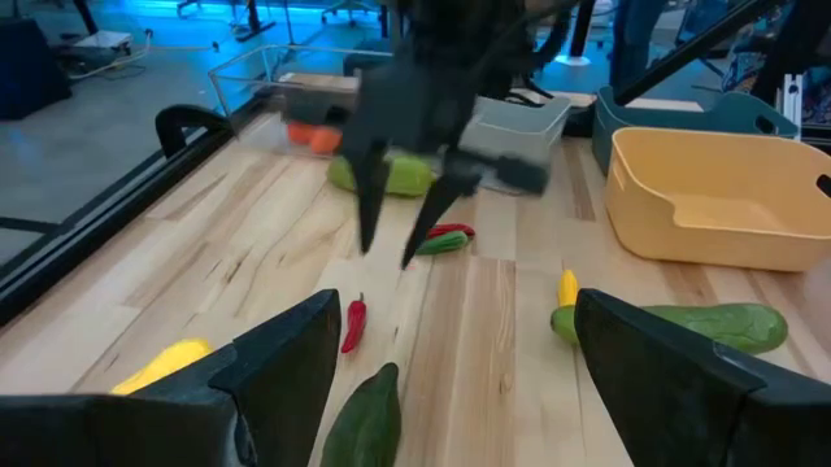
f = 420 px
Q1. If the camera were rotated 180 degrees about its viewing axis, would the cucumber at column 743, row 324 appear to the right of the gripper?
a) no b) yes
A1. a

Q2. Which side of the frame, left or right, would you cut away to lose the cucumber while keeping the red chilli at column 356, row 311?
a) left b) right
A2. b

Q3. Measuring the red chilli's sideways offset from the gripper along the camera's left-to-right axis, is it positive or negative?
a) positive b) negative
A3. b

